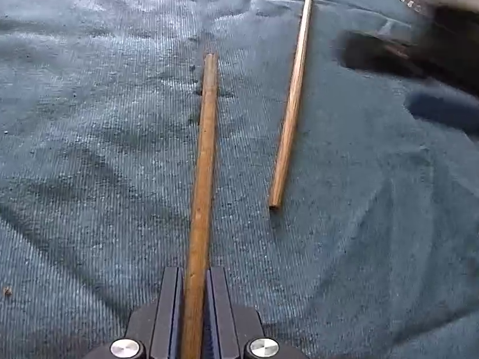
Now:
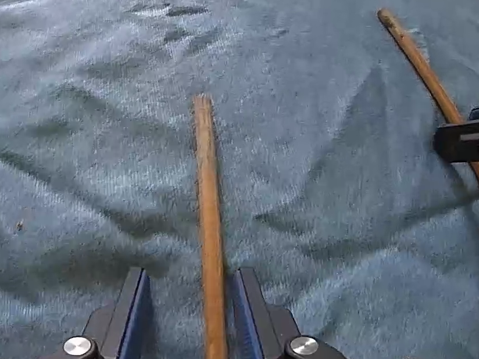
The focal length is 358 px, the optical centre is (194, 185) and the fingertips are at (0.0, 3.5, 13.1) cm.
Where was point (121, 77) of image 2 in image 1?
[139, 150]
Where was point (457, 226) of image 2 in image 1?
[443, 342]
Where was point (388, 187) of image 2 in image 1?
[386, 306]
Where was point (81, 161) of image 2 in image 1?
[85, 236]
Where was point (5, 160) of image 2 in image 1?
out of view
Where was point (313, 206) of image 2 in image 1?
[317, 321]
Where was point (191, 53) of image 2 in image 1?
[214, 140]
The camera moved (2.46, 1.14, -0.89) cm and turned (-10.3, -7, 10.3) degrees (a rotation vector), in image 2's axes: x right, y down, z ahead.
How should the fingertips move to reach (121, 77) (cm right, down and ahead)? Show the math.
In image 1: (139, 150)
Lens distortion: small
With the camera's turn undone = (139, 150) rotated by (10.3, 7, -10.3) degrees = (171, 91)
Parallax in x = 171 - 121 = 50 px
Pixels from centre = 171 - 194 = -23 px
Depth = (focal length · move right - pixels from centre · move ahead) / parallax = (358 · 2.46 - (-23) · (-0.89)) / 50 = (880.68 - 20.47) / 50 = 860.21 / 50 = 17.2 cm
Right of the camera ≈ -3.6 cm
Down from the camera ≈ -5.4 cm
Offset = (right, down, depth) - fingertips = (-3.6, -5.4, 17.2) - (0.0, 3.5, 13.1) = (-3.6, -8.9, 4.1) cm
Is that point where the fingertips would close? no
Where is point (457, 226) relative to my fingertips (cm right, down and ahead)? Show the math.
In image 1: (443, 342)
Lens distortion: too large to triangulate
Depth by eye ≈ 13.4 cm
Right of the camera ≈ 12.4 cm
Down from the camera ≈ 1.9 cm
Offset = (right, down, depth) - fingertips = (12.4, 1.9, 13.4) - (0.0, 3.5, 13.1) = (12.4, -1.6, 0.3) cm
Is that point where the fingertips would close? no
